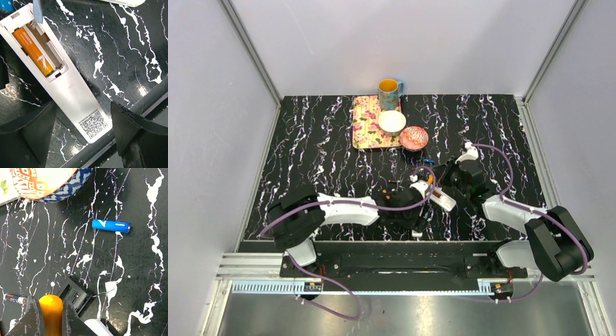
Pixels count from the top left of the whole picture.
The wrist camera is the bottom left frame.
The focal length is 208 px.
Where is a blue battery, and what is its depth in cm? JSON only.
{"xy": [111, 225], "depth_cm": 22.0}
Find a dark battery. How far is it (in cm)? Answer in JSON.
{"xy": [15, 298], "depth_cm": 29.5}
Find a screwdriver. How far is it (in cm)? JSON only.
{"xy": [51, 329], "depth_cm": 12.6}
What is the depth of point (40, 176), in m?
0.282
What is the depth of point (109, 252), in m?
0.228
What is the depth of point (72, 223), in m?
0.265
